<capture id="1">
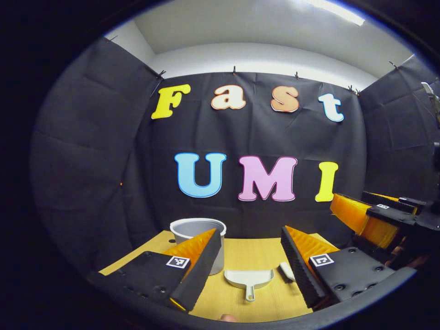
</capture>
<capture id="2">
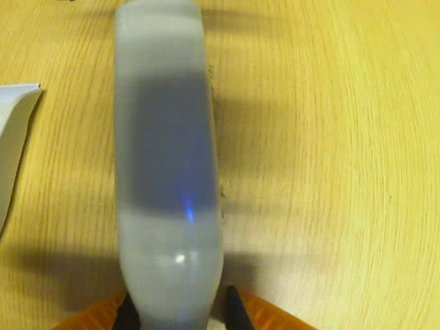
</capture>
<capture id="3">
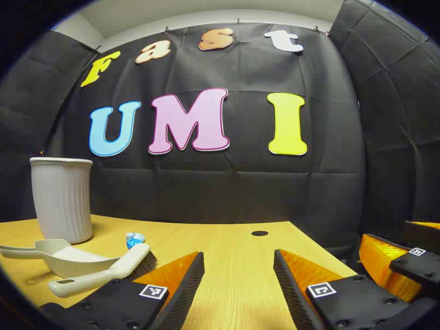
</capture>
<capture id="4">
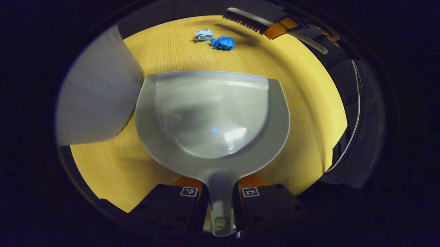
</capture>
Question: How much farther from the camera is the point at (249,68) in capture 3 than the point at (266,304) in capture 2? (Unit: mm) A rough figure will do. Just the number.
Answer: 621

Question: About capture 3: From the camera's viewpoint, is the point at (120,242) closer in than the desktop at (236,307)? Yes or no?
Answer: no

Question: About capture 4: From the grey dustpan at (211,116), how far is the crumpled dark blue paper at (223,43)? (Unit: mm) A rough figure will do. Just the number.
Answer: 166

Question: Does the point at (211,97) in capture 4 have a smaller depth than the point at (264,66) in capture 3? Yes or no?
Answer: yes

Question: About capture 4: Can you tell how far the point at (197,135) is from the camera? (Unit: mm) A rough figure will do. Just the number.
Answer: 146

